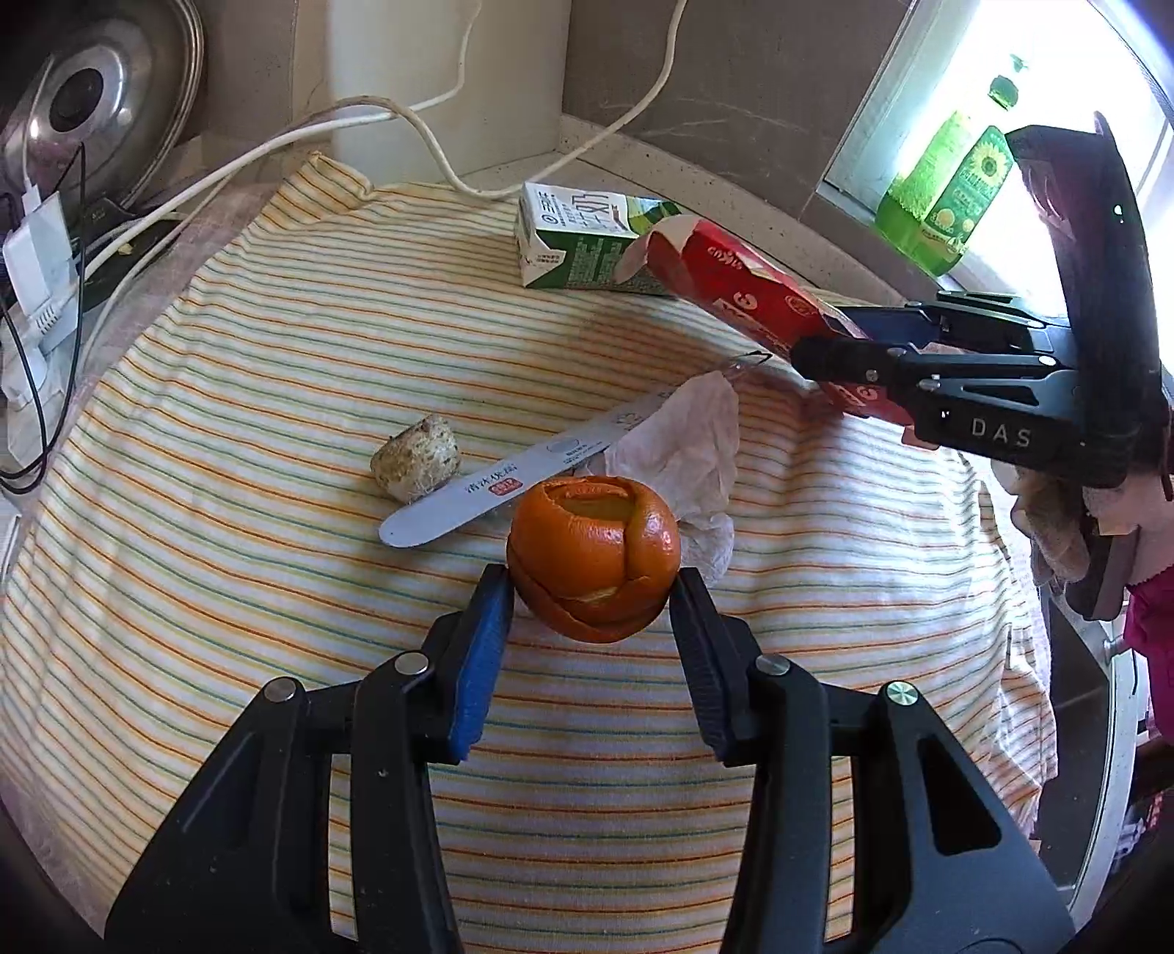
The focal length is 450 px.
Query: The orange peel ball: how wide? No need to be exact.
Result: 2 inches
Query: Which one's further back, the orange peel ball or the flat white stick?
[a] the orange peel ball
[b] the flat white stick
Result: b
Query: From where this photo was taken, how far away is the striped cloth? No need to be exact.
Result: 5 inches
